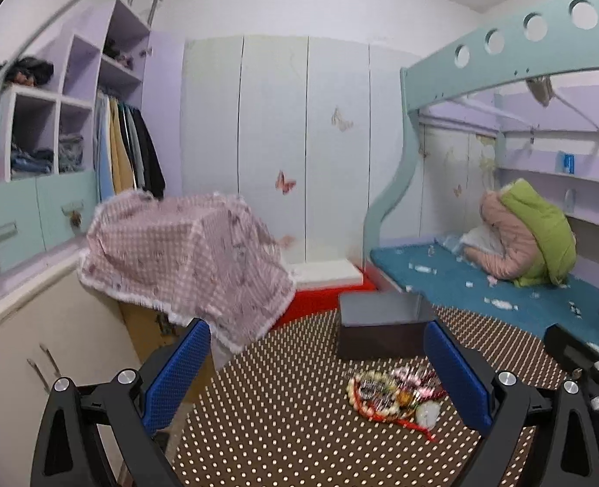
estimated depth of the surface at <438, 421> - 22.5 centimeters
